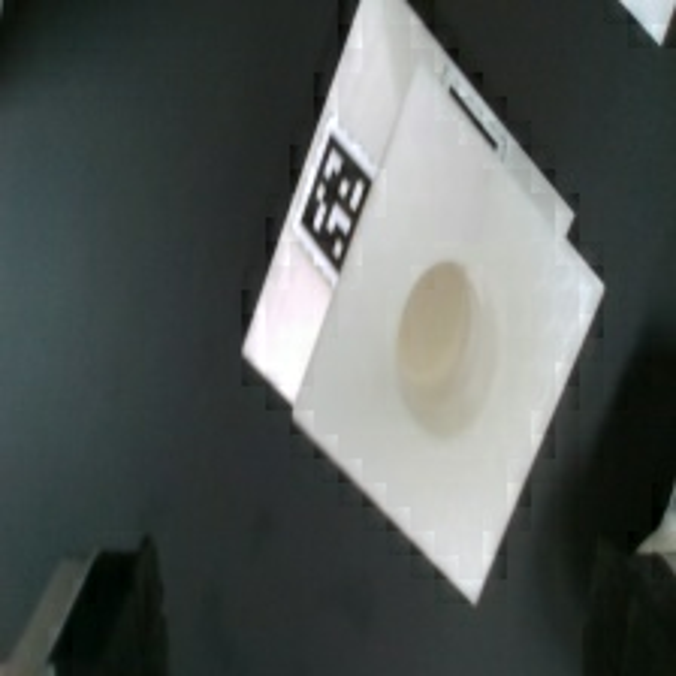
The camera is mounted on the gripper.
Please report the distance between the lens and the surface at [336, 478]. In cm, please. Use a full sentence. The surface at [336, 478] sits 18.8 cm from the camera.
Report the depth value at the surface at [104, 375]. In cm, please. Use a full sentence. The surface at [104, 375] has a depth from the camera of 17.7 cm.
Does the surface at [209, 324] lie beyond 8 cm of the camera? Reply YES or NO. YES
Which would the camera see as farther away: the surface at [137, 73] or the surface at [339, 650]? Use a full sentence. Of the surface at [137, 73] and the surface at [339, 650], the more distant from the viewpoint is the surface at [339, 650].
If you measured straight from the surface at [104, 375] to the surface at [209, 324] with a ruler, what would you get in cm? Use a full sentence. The real-world distance between the surface at [104, 375] and the surface at [209, 324] is approximately 4.0 cm.
